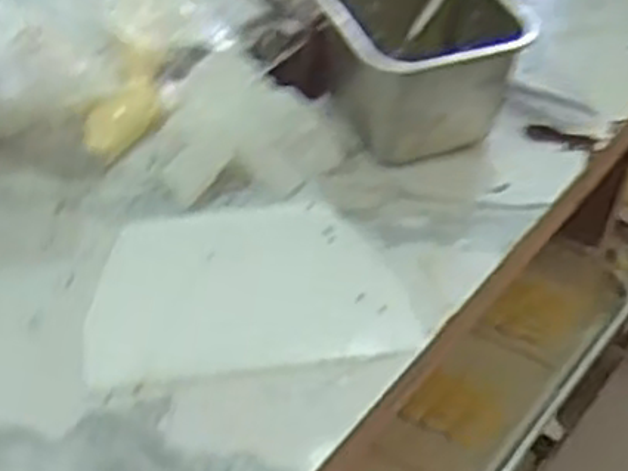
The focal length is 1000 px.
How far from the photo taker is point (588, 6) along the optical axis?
83.8cm

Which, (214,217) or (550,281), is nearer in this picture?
(214,217)

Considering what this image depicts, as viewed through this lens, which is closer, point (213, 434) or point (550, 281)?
point (213, 434)

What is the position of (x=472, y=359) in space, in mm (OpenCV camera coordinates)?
(129, 103, 836)

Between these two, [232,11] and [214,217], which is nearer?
[214,217]

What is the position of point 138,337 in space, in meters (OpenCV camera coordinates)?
(-0.100, 0.058, 0.561)

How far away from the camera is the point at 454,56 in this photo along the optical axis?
0.620 metres

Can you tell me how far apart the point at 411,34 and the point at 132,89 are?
202 mm

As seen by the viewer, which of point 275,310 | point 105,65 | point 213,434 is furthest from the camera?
point 105,65

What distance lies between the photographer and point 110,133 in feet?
2.280

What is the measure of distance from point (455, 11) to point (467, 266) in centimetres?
19.4

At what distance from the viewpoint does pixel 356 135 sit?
27.62 inches

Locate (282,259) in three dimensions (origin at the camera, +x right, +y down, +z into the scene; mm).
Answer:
(-20, 15, 614)

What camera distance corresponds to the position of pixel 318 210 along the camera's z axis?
2.109 feet

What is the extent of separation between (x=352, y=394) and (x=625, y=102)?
1.092 ft

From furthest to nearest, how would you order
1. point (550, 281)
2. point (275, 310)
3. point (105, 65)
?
point (550, 281) → point (105, 65) → point (275, 310)

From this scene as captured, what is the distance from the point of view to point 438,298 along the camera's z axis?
23.83 inches

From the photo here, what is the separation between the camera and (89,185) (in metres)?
0.656

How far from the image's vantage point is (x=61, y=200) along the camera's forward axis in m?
0.647

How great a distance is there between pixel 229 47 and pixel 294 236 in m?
0.150

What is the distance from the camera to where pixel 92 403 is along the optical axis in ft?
1.757

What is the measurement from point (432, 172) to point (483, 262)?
0.279ft

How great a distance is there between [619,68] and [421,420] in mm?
310
